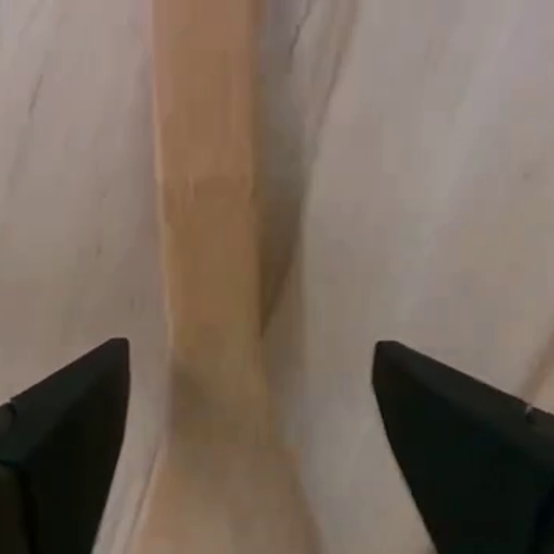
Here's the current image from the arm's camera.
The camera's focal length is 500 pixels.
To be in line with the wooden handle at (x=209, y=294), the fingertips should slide 0.4 inches left.
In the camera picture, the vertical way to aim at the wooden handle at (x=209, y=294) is up.
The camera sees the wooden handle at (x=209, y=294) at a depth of 4.8 inches.
